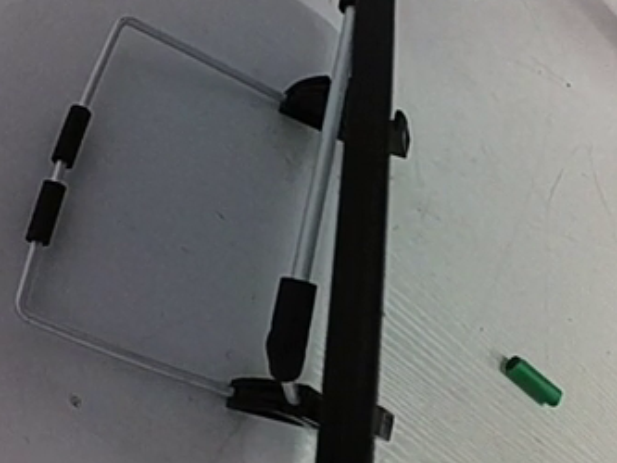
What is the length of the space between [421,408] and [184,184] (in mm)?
163

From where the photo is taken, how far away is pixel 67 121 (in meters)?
0.267

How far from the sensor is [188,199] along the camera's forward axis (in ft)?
0.952

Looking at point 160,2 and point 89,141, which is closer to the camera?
point 89,141

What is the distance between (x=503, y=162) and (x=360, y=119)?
35.5 cm

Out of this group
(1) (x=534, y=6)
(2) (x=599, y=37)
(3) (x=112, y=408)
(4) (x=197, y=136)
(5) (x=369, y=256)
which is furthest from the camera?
(2) (x=599, y=37)

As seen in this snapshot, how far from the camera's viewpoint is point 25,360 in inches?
9.10

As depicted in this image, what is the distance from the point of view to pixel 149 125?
0.292 meters

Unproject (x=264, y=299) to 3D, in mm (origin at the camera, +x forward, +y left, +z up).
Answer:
(291, 21, -31)

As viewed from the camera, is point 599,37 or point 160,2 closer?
point 160,2

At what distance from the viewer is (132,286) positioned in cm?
26.4

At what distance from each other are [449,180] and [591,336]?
0.151 metres

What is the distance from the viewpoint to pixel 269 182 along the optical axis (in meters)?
0.315

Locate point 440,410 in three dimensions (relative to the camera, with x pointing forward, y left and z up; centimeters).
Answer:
(31.8, -6.8, -9.4)

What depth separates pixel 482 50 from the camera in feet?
1.453

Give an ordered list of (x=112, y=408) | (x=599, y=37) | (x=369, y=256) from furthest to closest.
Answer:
(x=599, y=37) → (x=112, y=408) → (x=369, y=256)

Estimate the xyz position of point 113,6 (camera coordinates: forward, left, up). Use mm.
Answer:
(304, 102, 116)

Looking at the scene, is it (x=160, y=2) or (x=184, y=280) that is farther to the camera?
(x=160, y=2)

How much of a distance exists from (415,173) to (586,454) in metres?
0.212

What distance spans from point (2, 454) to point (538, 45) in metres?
0.478

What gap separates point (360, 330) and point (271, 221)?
241 millimetres

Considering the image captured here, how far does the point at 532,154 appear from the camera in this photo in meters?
0.431

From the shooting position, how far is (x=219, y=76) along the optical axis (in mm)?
321
